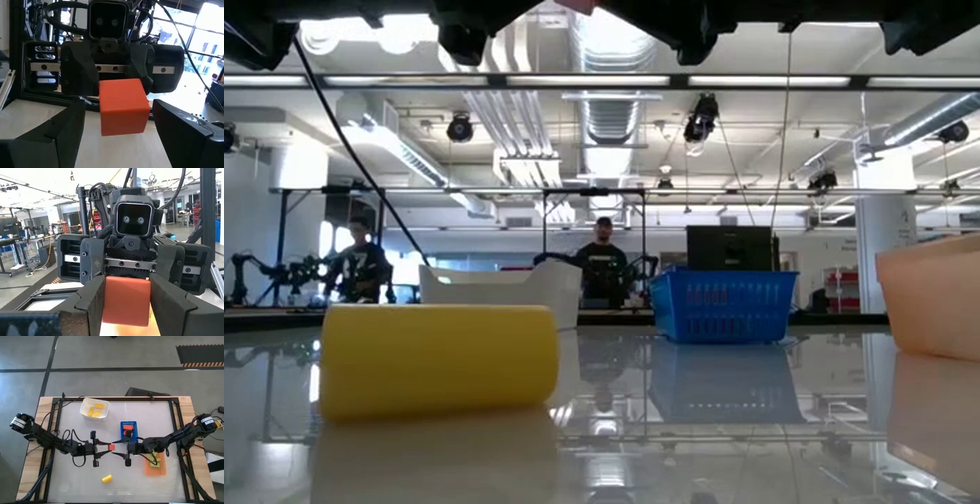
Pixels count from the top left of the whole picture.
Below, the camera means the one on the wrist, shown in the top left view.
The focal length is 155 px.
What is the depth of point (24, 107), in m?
0.496
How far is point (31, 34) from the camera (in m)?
0.477
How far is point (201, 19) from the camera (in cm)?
408.7
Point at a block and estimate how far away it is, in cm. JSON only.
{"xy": [123, 106], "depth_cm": 9.2}
